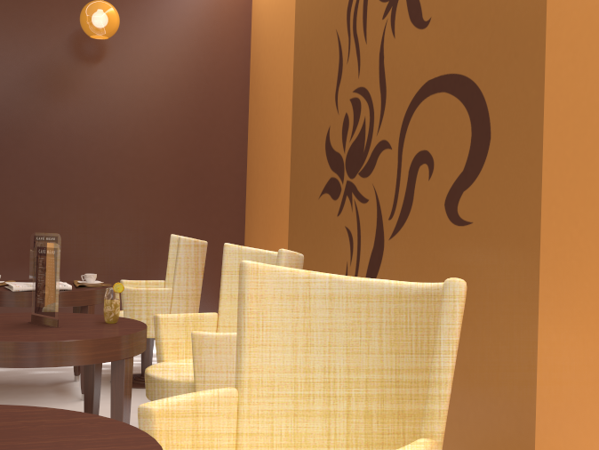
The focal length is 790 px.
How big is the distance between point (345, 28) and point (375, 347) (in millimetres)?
2694

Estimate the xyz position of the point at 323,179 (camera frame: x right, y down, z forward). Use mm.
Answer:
(139, -272, 4670)

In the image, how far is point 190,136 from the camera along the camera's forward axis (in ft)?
22.2

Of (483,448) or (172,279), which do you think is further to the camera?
(172,279)

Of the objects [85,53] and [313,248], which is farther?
[85,53]

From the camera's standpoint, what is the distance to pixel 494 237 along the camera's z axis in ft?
8.88

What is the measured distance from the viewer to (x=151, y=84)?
665 cm

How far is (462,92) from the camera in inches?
117

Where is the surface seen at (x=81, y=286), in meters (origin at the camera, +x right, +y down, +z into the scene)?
(-1.38, 0.39, 4.97)

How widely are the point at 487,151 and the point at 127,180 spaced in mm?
4375

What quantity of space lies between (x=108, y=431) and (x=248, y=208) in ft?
17.0

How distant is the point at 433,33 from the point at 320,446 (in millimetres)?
1847

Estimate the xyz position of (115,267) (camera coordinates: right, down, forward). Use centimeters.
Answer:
(-154, 35, 658)

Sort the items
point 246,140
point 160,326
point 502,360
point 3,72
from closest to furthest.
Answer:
point 502,360 < point 160,326 < point 3,72 < point 246,140

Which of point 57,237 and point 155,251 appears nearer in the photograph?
point 57,237

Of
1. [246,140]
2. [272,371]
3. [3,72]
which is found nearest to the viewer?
[272,371]

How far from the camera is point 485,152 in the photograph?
9.13 feet

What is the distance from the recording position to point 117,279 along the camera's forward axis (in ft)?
21.6

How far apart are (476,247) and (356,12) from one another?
1.83 metres

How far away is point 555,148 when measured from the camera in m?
2.37

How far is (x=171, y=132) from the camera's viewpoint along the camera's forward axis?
6706 millimetres

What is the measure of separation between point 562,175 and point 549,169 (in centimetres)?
7

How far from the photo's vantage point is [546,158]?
242cm
